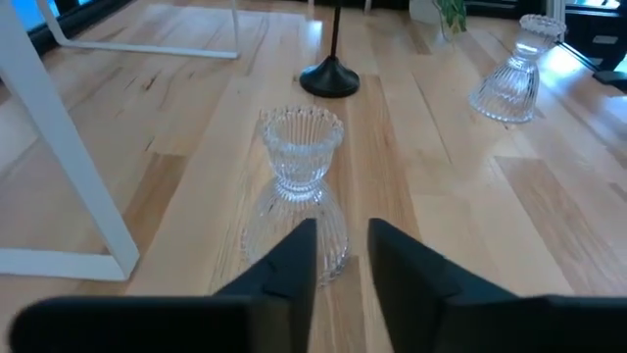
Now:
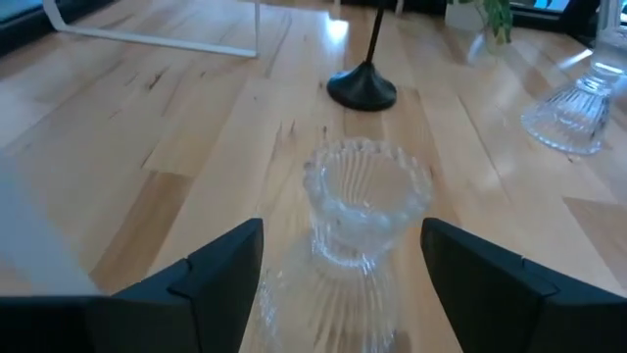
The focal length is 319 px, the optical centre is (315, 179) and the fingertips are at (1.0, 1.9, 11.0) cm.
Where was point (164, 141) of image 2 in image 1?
[162, 131]
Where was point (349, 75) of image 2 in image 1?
[317, 68]
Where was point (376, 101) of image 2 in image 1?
[341, 89]
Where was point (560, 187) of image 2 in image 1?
[494, 149]
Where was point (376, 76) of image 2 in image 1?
[340, 68]
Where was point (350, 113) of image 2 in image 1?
[319, 100]
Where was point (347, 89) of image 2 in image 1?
[316, 80]
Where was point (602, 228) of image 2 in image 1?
[524, 179]
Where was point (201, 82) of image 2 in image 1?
[190, 82]
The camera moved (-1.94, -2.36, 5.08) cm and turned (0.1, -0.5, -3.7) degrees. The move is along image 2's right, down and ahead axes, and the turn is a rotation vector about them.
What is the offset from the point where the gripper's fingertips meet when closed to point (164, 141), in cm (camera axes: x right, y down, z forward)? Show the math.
Match in image 1: (162, 131)
Lens distortion: small
With the camera's turn undone = (162, 131) rotated by (-0.1, 0.5, 3.7) degrees = (169, 122)
Parallax in y = 122 - 141 = -19 px
Pixels from centre = 122 - 179 = -57 px
Depth = (focal length * move down - pixels from centre * move ahead) / parallax = (319 * (-2.36) - (-57) * 5.08) / (-19) = (-752.84 - (-289.56)) / (-19) = -463.28 / (-19) = 24.4 cm
Right of the camera: about -11.7 cm
Down from the camera: about -2.9 cm
Offset = (right, down, depth) - fingertips = (-11.7, -2.9, 24.4) - (1.0, 1.9, 11.0) = (-12.7, -4.8, 13.4) cm
Between the fingers? no
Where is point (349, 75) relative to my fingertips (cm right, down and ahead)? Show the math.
Match in image 1: (317, 68)
Lens distortion: small
With the camera's turn undone = (317, 68) rotated by (-0.1, 0.5, 3.7) degrees = (327, 69)
Parallax in x = 327 - 349 = -22 px
Pixels from centre = 327 - 315 = 12 px
Depth = (focal length * move right - pixels from centre * move ahead) / parallax = (319 * (-1.94) - 12 * 5.08) / (-22) = (-618.86 - 60.96) / (-22) = -679.82 / (-22) = 30.9 cm
Right of the camera = (x - centre x) * depth / focal length = (349 - 315) * 30.9 / 319 = 3.3 cm
Down from the camera = (y - centre y) * depth / focal length = (75 - 179) * 30.9 / 319 = -10.1 cm
Offset = (right, down, depth) - fingertips = (3.3, -10.1, 30.9) - (1.0, 1.9, 11.0) = (2.3, -12.0, 19.9) cm
Between the fingers? no
